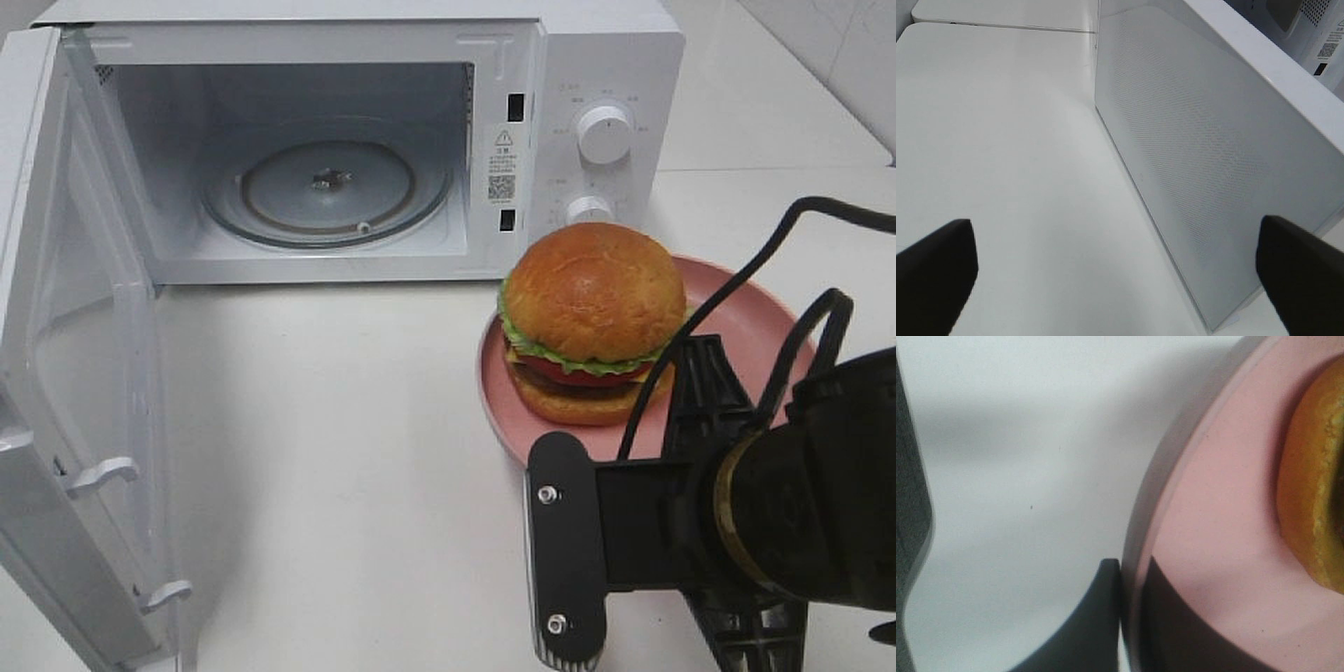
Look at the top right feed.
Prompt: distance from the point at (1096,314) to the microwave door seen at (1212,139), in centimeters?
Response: 21.1

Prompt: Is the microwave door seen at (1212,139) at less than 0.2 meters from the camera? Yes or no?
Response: No

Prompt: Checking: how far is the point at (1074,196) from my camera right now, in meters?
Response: 0.523

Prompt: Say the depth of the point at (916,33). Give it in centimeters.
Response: 72.5

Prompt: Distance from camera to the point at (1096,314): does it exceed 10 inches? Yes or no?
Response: Yes

